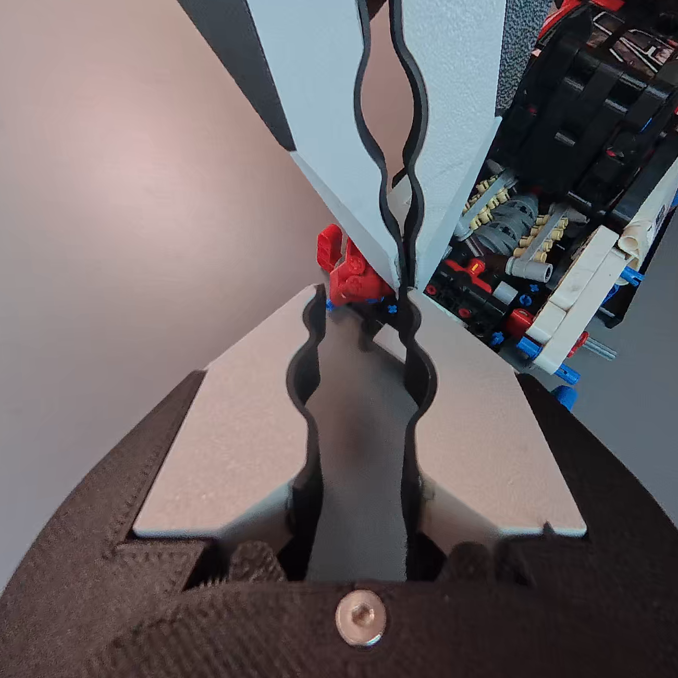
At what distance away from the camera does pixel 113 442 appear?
0.511 ft

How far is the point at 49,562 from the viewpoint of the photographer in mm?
62

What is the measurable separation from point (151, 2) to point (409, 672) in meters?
0.363

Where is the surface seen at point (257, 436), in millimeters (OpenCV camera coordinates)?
(-15, 18, 80)

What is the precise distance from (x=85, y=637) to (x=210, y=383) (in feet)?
0.156

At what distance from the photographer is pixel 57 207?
0.650ft

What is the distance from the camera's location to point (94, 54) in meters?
0.247

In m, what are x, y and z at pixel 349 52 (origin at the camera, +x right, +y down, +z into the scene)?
(0.003, -0.071, 0.102)

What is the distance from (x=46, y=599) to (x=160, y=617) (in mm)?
18

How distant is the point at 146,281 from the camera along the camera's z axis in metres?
0.185

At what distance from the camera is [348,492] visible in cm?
15.2

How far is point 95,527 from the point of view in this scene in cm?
6.6

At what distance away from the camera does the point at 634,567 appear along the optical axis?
2.26 inches

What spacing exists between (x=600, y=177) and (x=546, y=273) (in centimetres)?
3.9

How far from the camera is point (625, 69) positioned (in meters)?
0.129

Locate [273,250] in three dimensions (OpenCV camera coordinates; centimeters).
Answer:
(-2.9, -4.1, 19.6)
